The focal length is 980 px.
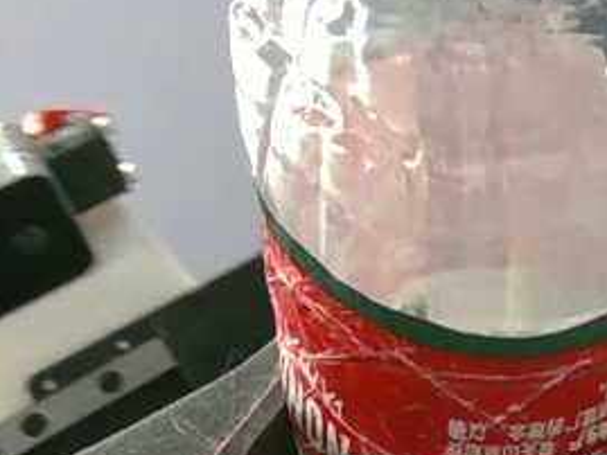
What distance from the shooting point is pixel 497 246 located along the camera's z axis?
0.264ft

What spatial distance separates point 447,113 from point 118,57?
794mm

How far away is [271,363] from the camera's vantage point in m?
0.117

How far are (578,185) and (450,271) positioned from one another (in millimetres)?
13

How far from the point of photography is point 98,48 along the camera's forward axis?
0.849 meters

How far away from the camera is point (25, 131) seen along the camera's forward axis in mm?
272

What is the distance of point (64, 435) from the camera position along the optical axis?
0.266 m

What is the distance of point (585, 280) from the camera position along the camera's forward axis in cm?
8.1

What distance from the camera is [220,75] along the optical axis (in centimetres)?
84.0

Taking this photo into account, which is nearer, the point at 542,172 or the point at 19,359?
the point at 542,172

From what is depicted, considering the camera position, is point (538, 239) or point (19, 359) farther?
point (19, 359)

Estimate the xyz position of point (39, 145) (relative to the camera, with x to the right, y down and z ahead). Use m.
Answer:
(-0.063, -0.021, 0.265)

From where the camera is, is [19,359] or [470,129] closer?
[470,129]

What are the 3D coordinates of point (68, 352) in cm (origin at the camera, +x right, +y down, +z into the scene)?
(-5.7, 3.2, 27.1)

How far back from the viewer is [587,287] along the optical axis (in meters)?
0.081

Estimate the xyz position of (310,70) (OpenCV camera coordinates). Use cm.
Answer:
(0.1, -1.3, 8.4)

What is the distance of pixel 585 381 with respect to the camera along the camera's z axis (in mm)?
84

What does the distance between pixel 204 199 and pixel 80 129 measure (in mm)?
571

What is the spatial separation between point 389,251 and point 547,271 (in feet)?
0.044

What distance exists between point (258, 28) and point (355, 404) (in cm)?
3.5
